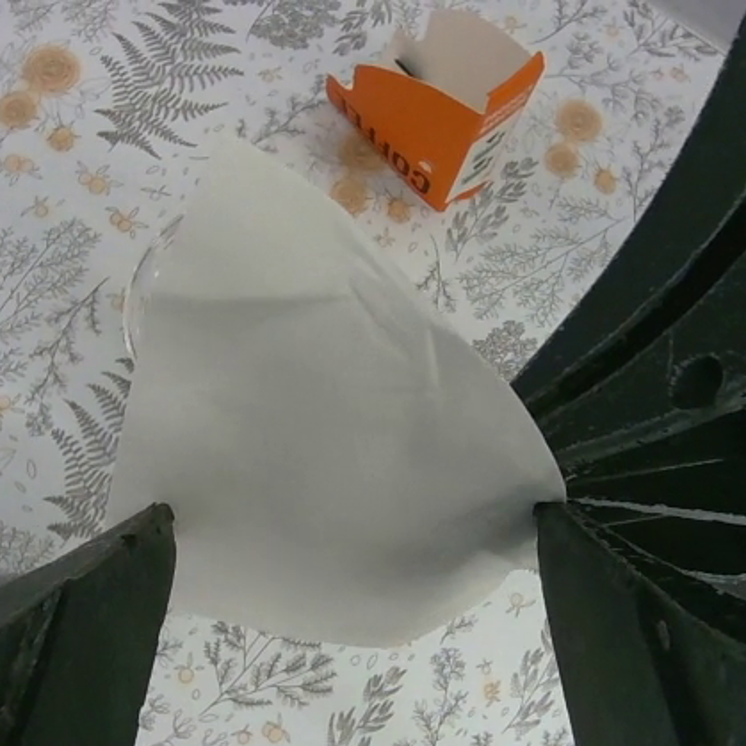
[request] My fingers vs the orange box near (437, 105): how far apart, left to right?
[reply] 0.048 m right
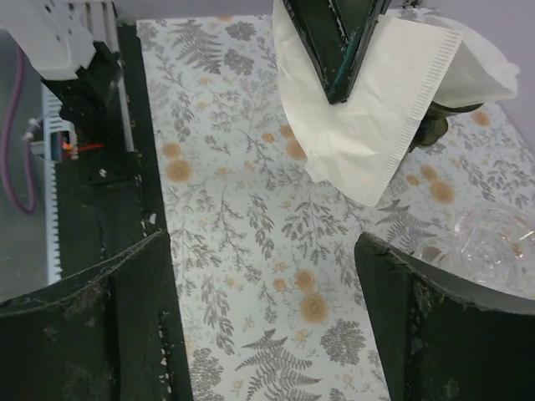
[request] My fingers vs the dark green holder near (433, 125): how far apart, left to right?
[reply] 0.222 m right
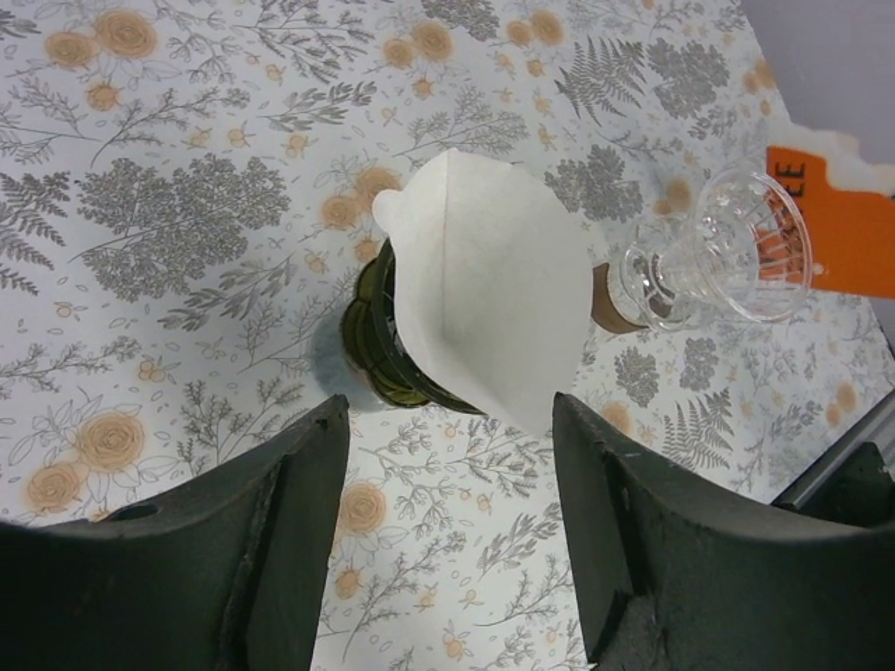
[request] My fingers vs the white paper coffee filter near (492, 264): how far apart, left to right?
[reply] 0.018 m right
